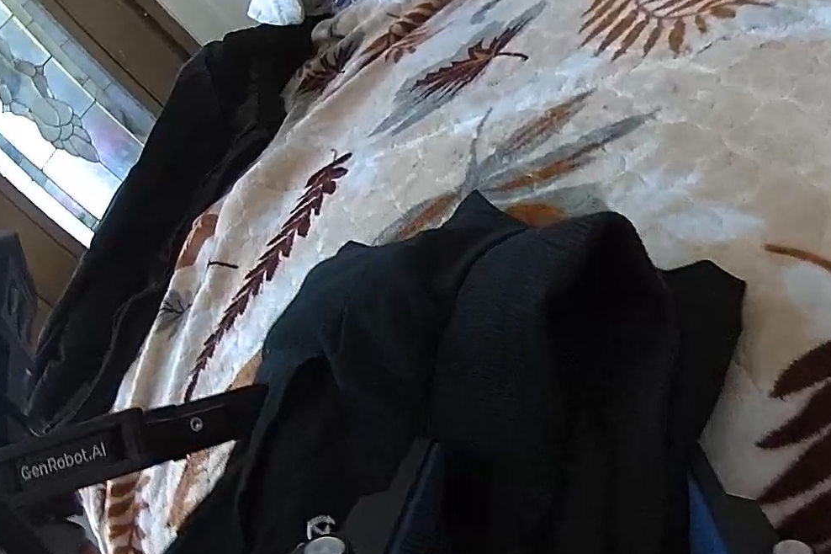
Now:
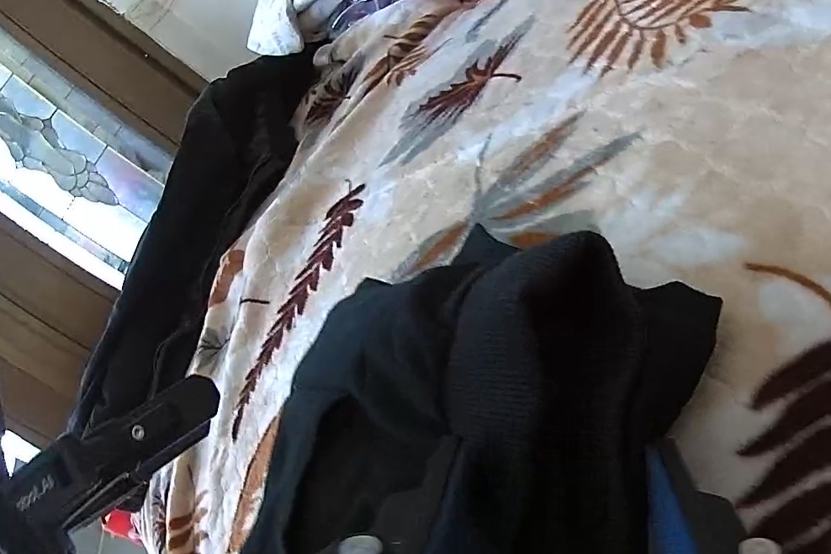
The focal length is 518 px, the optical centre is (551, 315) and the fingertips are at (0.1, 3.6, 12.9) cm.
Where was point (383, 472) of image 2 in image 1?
[356, 442]
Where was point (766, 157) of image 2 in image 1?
[789, 143]
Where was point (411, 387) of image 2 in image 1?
[395, 355]
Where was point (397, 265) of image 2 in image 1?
[379, 232]
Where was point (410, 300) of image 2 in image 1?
[401, 262]
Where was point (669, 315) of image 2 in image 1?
[697, 298]
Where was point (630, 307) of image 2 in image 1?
[661, 291]
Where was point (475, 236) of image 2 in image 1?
[473, 205]
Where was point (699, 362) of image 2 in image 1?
[728, 348]
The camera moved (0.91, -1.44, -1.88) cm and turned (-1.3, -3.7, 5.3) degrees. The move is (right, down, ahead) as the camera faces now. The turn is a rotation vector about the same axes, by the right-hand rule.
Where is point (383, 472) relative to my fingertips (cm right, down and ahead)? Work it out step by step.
Match in image 1: (356, 442)
Lens distortion: too large to triangulate
Estimated depth ≈ 14.6 cm
Right of the camera ≈ -5.1 cm
Down from the camera ≈ 4.8 cm
Offset = (right, down, depth) − fingertips = (-5.1, 4.8, 14.6) − (0.1, 3.6, 12.9) = (-5.2, 1.2, 1.7) cm
Between the fingers? no
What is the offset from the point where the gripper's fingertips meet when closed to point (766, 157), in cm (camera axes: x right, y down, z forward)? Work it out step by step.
Match in image 1: (789, 143)
Lens distortion: too large to triangulate
Estimated depth ≈ 17.6 cm
Right of the camera ≈ 8.1 cm
Down from the camera ≈ -5.9 cm
Offset = (right, down, depth) − fingertips = (8.1, -5.9, 17.6) − (0.1, 3.6, 12.9) = (8.0, -9.5, 4.7) cm
Between the fingers? no
